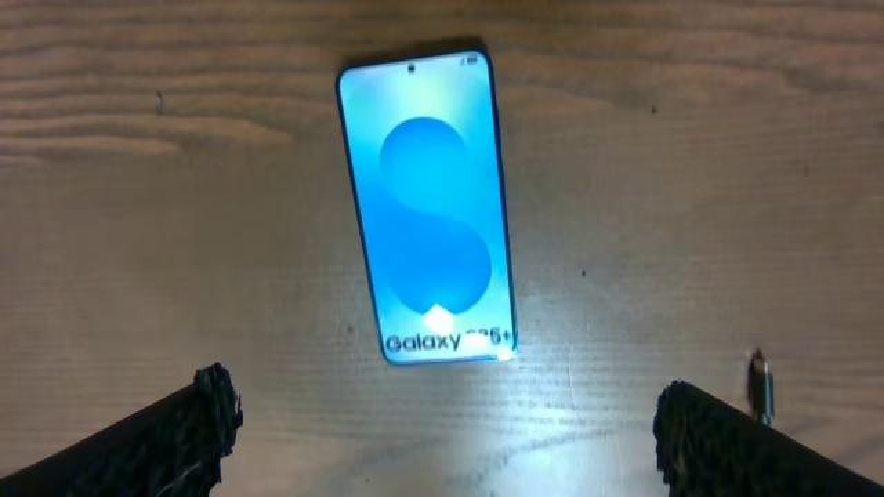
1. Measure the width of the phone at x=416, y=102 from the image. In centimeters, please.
Close to 7.3cm.
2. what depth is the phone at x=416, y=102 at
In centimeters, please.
21.0cm, roughly.
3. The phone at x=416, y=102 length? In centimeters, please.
Estimated 15.4cm.
